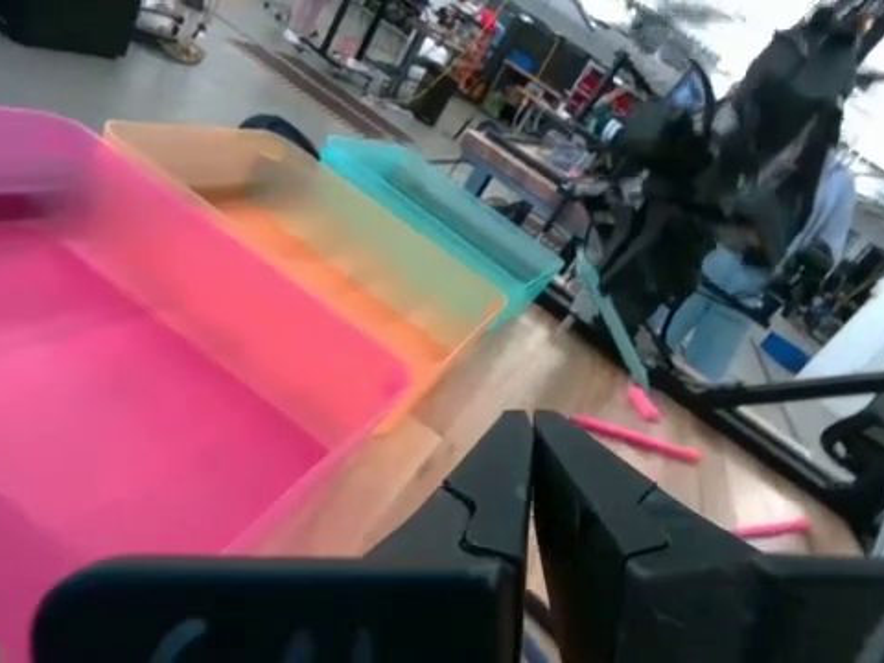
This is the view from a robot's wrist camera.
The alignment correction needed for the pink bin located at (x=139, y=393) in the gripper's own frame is 18.1 centimetres left and 7.0 centimetres down.
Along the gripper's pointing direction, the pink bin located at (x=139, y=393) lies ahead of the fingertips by 16.8 centimetres.
